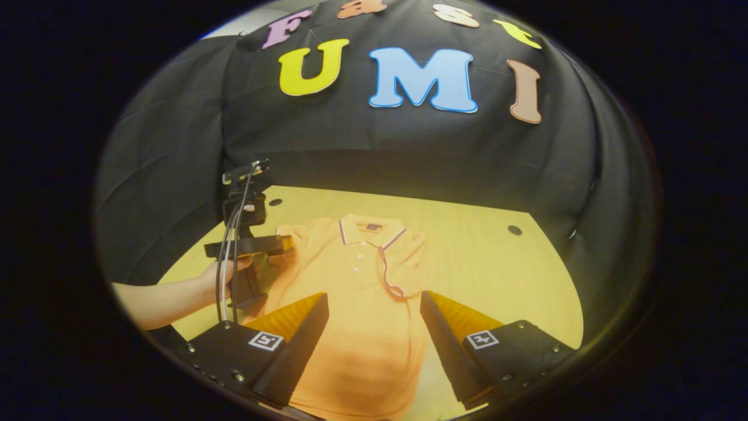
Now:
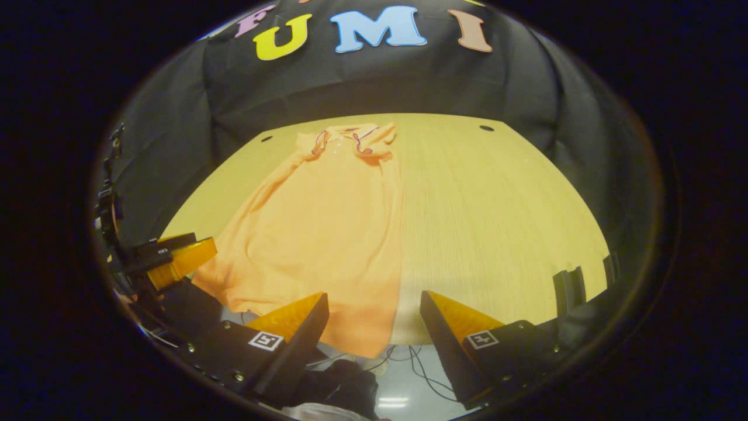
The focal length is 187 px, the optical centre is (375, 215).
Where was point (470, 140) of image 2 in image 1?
[499, 256]
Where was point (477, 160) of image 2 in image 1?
[503, 293]
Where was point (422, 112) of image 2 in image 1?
[450, 199]
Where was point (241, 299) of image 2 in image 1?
hidden
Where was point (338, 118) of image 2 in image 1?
[358, 195]
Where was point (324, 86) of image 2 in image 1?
[348, 150]
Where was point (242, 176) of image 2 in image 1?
hidden
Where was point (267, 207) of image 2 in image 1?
hidden
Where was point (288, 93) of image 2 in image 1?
[306, 148]
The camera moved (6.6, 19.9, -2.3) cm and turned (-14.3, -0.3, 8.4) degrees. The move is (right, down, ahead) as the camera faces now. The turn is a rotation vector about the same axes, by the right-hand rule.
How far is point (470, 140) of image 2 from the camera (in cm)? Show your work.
Same point in image 1: (499, 256)
Lens distortion: too large to triangulate
Depth ≈ 41.5 cm
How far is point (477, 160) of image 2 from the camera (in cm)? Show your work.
Same point in image 1: (503, 293)
Lens distortion: too large to triangulate
Depth ≈ 34.2 cm
